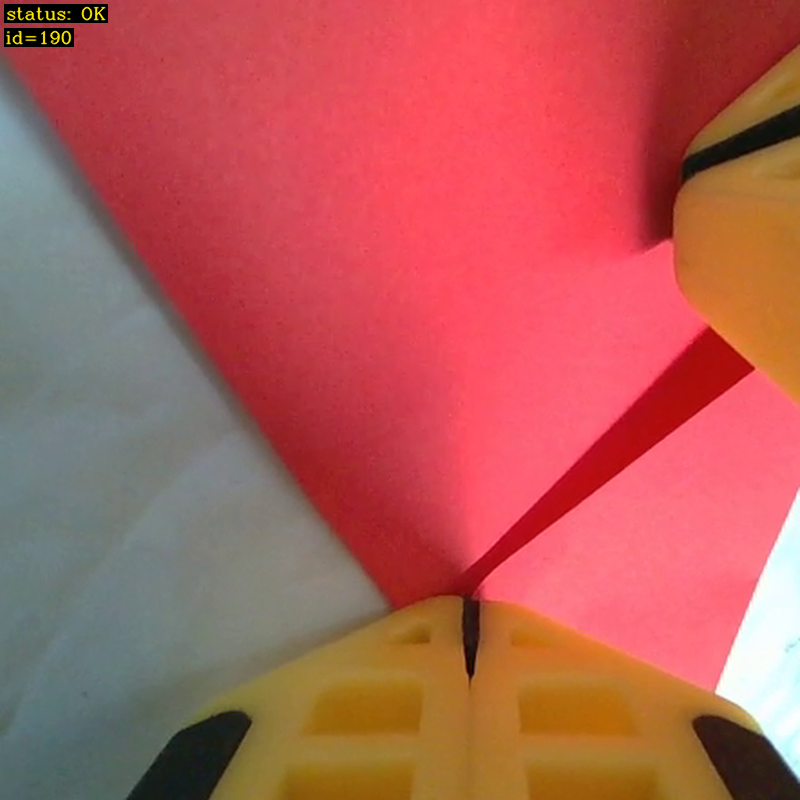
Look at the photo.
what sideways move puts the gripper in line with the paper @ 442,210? Looks like 0.3 centimeters to the left.
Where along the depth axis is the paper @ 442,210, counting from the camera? It's roughly 7.0 centimeters from the lens.
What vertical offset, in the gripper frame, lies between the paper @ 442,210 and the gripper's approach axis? It's 5.6 centimeters up.
